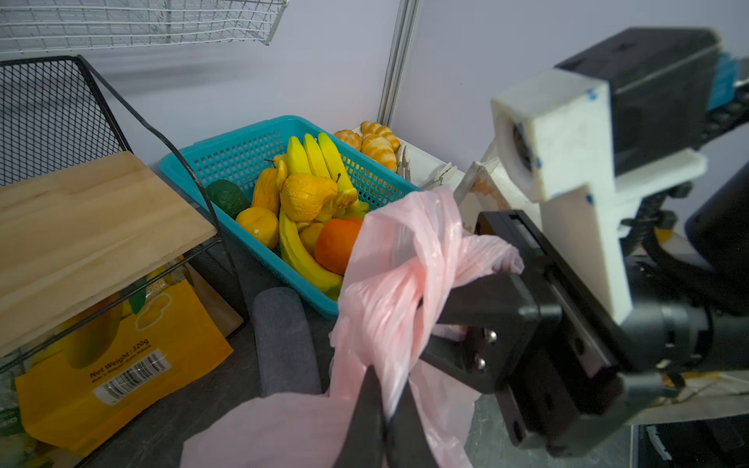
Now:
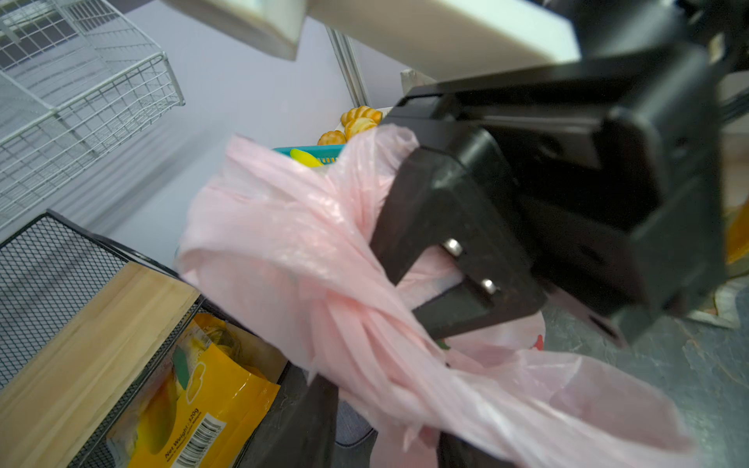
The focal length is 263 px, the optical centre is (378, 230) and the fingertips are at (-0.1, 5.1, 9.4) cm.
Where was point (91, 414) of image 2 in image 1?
[63, 307]
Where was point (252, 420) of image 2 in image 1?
[194, 373]
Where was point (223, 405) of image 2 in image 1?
[176, 346]
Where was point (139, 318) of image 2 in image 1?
[138, 225]
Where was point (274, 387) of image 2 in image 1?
[229, 348]
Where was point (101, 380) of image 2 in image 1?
[81, 273]
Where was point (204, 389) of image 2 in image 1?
[162, 323]
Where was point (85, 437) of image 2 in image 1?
[48, 327]
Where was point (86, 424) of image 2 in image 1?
[54, 315]
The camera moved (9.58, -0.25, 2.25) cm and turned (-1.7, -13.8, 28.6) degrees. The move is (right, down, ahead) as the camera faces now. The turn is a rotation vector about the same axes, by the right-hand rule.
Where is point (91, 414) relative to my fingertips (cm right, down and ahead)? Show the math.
Same point in image 1: (63, 307)
Lens distortion: small
With the camera's turn undone = (63, 307) rotated by (1.7, 13.8, -28.6) degrees = (239, 385)
Disparity in x = 239 - 91 = 148 px
Pixels from centre = 239 - 378 = -139 px
Depth = (focal length · move right - pixels from centre · move ahead) / disparity = (263 · 9.58 - (-139) · 2.25) / 148 = (2519.54 - (-312.75)) / 148 = 2832.29 / 148 = 19.1 cm
Right of the camera ≈ -21.0 cm
Down from the camera ≈ 12.5 cm
Offset = (right, down, depth) - fingertips = (-21.0, 12.5, 19.1) - (-0.1, 5.1, 9.4) = (-20.9, 7.4, 9.7) cm
Between the fingers? no
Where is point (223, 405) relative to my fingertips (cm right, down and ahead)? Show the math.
Same point in image 1: (176, 346)
Lens distortion: small
With the camera's turn undone = (176, 346) rotated by (1.7, 13.8, -28.6) degrees = (327, 383)
Disparity in x = 327 - 223 = 104 px
Pixels from centre = 327 - 378 = -51 px
Depth = (focal length · move right - pixels from centre · move ahead) / disparity = (263 · 9.58 - (-51) · 2.25) / 104 = (2519.54 - (-114.75)) / 104 = 2634.29 / 104 = 25.3 cm
Right of the camera ≈ -15.0 cm
Down from the camera ≈ 15.7 cm
Offset = (right, down, depth) - fingertips = (-15.0, 15.7, 25.3) - (-0.1, 5.1, 9.4) = (-14.9, 10.6, 15.9) cm
Between the fingers? no
